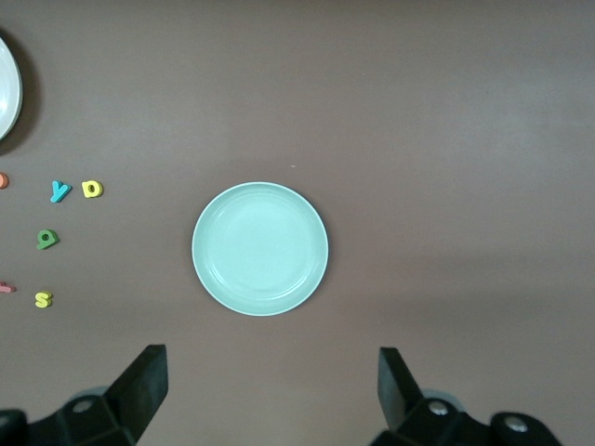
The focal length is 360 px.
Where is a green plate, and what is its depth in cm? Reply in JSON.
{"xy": [261, 247], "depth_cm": 54.2}
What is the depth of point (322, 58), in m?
0.510
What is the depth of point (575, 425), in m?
0.569
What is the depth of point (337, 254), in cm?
54.5
